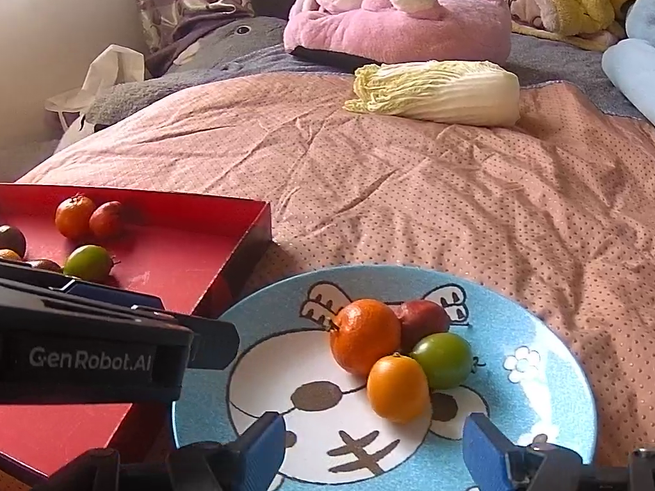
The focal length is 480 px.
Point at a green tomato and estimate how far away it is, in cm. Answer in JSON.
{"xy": [445, 353], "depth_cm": 24.4}
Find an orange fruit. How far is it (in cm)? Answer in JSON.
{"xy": [367, 327], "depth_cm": 24.3}
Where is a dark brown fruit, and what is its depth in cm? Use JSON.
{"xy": [8, 237], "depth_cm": 29.7}
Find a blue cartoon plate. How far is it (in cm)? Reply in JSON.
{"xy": [363, 483], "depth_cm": 20.7}
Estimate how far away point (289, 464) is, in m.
0.213
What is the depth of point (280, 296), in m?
0.281
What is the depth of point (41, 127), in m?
1.138
